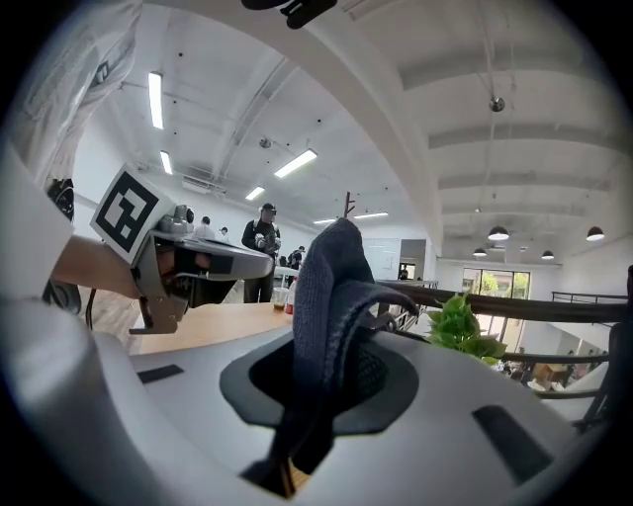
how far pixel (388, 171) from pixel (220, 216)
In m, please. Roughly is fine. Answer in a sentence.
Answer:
In the real scene, pixel (388, 171) and pixel (220, 216) are separated by 5.6m, point to point.
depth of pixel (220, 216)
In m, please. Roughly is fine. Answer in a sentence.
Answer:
The camera's distance to pixel (220, 216) comes out to 4.8m.
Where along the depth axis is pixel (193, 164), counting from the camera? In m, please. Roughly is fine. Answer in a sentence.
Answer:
The camera is separated from pixel (193, 164) by 3.5m.
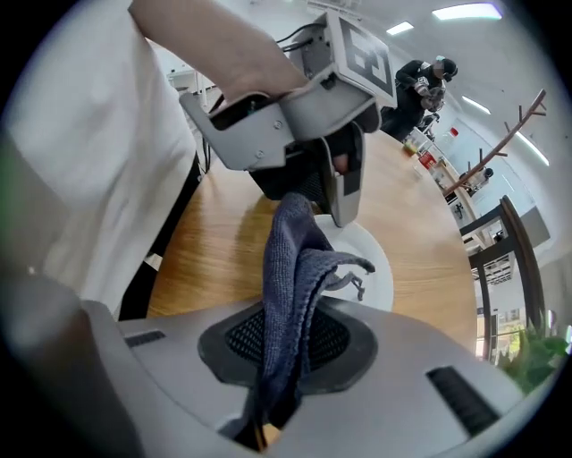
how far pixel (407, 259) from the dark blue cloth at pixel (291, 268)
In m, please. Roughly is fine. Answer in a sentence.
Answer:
In the real scene, pixel (407, 259) and the dark blue cloth at pixel (291, 268) are separated by 0.2m, point to point.
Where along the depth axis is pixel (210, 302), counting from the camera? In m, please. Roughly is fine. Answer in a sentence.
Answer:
The camera is separated from pixel (210, 302) by 0.1m.
